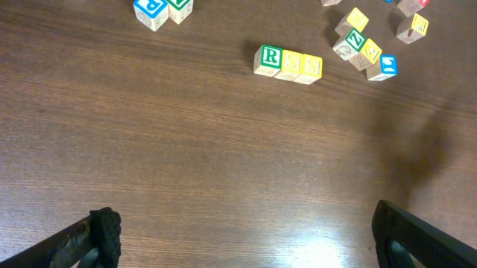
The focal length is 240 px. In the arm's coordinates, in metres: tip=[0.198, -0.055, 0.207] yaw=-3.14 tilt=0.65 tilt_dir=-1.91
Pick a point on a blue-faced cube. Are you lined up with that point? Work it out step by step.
Blue-faced cube: at (150, 11)
Going straight down, the gripper lands at: (193, 185)
Gap right in the image: about -0.063 m
Gap up in the image: about 0.207 m
Image right, in the arm's axes = (cos(yaw), sin(yaw)) = (cos(-3.14), sin(-3.14)) = (-1.000, -0.002)
Image up, in the arm's axes = (-sin(yaw), cos(yaw)) = (0.002, -1.000)
Move = gap right * image right + gap up * image up = -0.063 * (-1.000, -0.002) + 0.207 * (0.002, -1.000) = (0.063, -0.207) m
New position = tip + move = (0.198, -0.055) + (0.063, -0.207) = (0.261, -0.262) m
Distance to move = sqrt(0.063^2 + (-0.207)^2) = 0.216 m
Lined up (within 0.02 m)? 0.216 >= 0.02, so no
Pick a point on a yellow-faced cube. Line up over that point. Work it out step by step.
Yellow-faced cube: at (311, 62)
Going straight down, the gripper lands at: (193, 185)
Gap right in the image: about 0.153 m
Gap up in the image: about 0.170 m
Image right, in the arm's axes = (cos(yaw), sin(yaw)) = (cos(-3.14), sin(-3.14)) = (-1.000, -0.002)
Image up, in the arm's axes = (-sin(yaw), cos(yaw)) = (0.002, -1.000)
Move = gap right * image right + gap up * image up = 0.153 * (-1.000, -0.002) + 0.170 * (0.002, -1.000) = (-0.153, -0.170) m
New position = tip + move = (0.198, -0.055) + (-0.153, -0.170) = (0.045, -0.225) m
Distance to move = sqrt((-0.153)^2 + (-0.170)^2) = 0.229 m
Lined up before moving (within 0.02 m)? 0.229 >= 0.02, so no
